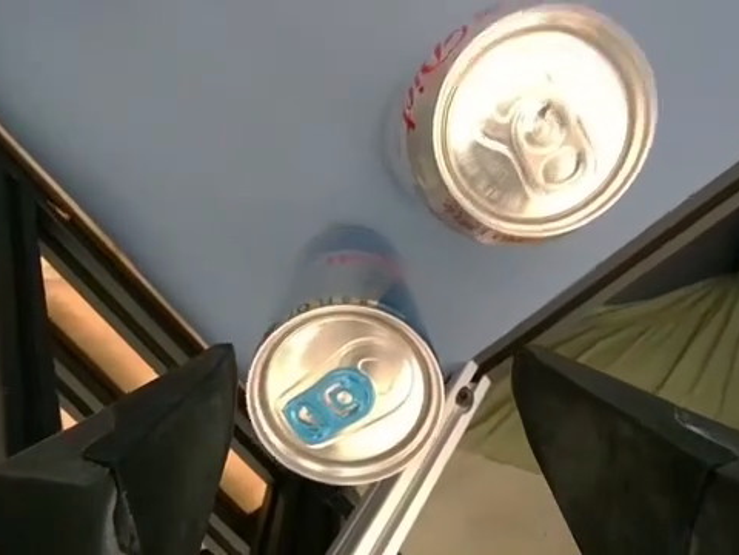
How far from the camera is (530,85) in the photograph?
136 mm

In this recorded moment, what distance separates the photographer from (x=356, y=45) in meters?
0.24

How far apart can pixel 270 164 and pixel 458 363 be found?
0.16 metres

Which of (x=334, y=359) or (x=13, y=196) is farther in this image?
(x=13, y=196)

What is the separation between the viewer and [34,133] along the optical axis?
0.24 metres

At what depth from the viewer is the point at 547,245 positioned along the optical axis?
0.934ft

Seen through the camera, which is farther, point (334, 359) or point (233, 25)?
point (233, 25)

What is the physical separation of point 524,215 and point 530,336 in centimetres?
17.0

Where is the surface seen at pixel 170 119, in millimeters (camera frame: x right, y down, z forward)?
(-101, -80, 245)

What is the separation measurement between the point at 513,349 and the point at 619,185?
167mm

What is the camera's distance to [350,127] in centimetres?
25.4

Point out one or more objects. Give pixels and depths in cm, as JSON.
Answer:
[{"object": "black frame rail", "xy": [2, 264], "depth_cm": 17.0}]

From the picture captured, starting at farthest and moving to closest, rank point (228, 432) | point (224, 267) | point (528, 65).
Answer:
point (224, 267) → point (528, 65) → point (228, 432)

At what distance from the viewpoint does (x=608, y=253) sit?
0.949ft

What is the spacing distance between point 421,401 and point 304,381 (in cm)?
3.5

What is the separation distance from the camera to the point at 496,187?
0.14 meters

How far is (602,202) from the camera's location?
0.478 ft

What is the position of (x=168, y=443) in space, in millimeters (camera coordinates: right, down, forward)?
(-29, 23, 68)
